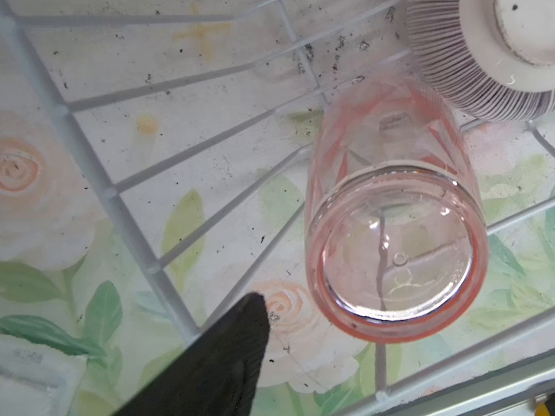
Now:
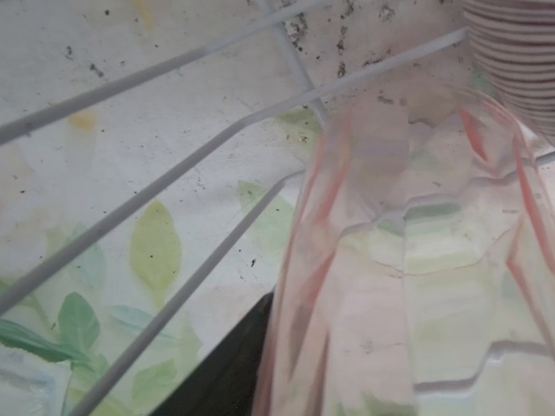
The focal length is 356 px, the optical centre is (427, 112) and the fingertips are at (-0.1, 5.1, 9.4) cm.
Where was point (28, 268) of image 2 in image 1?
[72, 260]
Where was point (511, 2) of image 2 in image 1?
[427, 21]
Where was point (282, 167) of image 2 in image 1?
[290, 155]
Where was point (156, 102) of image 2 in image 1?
[204, 111]
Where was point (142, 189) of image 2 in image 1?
[183, 180]
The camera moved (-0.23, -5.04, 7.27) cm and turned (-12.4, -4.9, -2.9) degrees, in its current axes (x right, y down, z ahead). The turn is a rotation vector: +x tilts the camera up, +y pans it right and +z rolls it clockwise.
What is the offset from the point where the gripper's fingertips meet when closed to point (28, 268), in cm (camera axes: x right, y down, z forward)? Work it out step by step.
Match in image 1: (72, 260)
Lens distortion: small
Without the rotation = (72, 260) rotated by (12.4, 4.9, 2.9) degrees = (141, 154)
Shift in y = 154 − 268 = -114 px
Pixels from centre = 154 − 112 = 42 px
Depth = (focal length × move down − pixels from centre × move ahead) / shift = (356 × (-5.04) − 42 × 7.27) / (-114) = (-1794.24 − 305.34) / (-114) = -2099.58 / (-114) = 18.4 cm
Right of the camera ≈ -20.7 cm
Down from the camera ≈ 7.6 cm
From the fingertips = (right, down, depth) − fingertips = (-20.7, 7.6, 18.4) − (-0.1, 5.1, 9.4) = (-20.6, 2.5, 9.0) cm
Would closing now pinch that exact spot? no
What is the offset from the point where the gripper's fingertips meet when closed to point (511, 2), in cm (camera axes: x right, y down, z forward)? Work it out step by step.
Match in image 1: (427, 21)
Lens distortion: small, but non-square pixels can throw off triangulation
Estimated depth ≈ 8.1 cm
Right of the camera = (x − centre x) × depth / focal length = (511 − 427) × 8.1 / 356 = 1.9 cm
Down from the camera = (y − centre y) × depth / focal length = (2 − 112) × 8.1 / 356 = -2.5 cm
From the fingertips = (right, down, depth) − fingertips = (1.9, -2.5, 8.1) − (-0.1, 5.1, 9.4) = (2.0, -7.6, -1.3) cm
Would closing now pinch that exact spot? no
